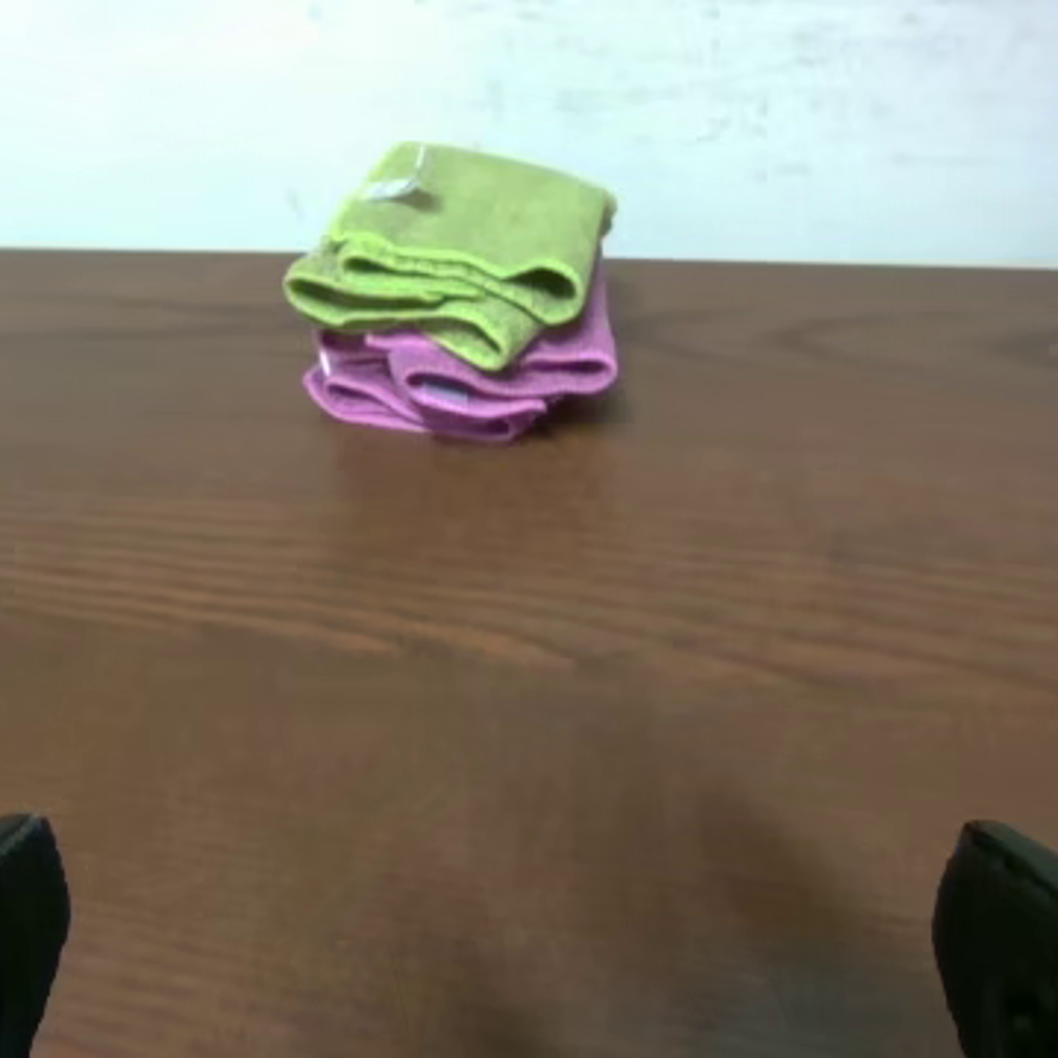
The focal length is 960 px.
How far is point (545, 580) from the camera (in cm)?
36.2
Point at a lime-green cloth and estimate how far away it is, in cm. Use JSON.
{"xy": [456, 260], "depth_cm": 38.9}
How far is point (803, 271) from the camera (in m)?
0.570
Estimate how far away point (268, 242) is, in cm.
65.9
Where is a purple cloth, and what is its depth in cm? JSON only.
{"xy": [389, 383], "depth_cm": 42.8}
